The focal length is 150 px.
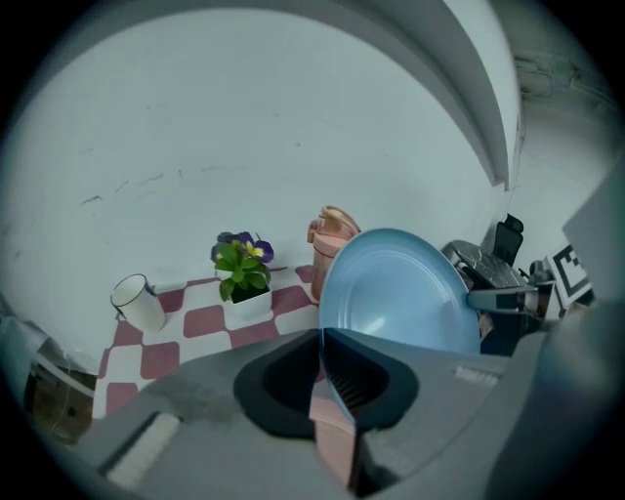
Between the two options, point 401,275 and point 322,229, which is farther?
point 322,229

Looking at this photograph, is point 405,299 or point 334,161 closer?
point 405,299

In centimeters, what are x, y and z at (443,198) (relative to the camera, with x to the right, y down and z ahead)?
(61.2, -25.7, 54.7)

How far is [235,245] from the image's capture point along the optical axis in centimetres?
19.2

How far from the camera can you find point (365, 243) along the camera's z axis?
172mm

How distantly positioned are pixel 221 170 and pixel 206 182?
3.4cm

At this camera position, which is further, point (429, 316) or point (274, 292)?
point (274, 292)

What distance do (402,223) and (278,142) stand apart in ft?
1.581

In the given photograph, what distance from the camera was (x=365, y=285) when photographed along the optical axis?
0.162 metres

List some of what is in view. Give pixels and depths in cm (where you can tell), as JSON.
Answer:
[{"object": "blue plate", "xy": [391, 292], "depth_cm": 17.1}, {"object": "pink plate", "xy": [330, 430]}]

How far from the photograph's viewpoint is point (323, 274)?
0.861ft

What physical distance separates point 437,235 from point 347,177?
719 mm

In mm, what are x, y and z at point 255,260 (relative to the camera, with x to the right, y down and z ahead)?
(-83, 11, 194)

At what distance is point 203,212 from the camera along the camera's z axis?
0.773 feet

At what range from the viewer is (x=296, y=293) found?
0.315m

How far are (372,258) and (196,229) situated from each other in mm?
318

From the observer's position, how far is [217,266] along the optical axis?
7.17 inches

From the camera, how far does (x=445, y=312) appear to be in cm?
16.1
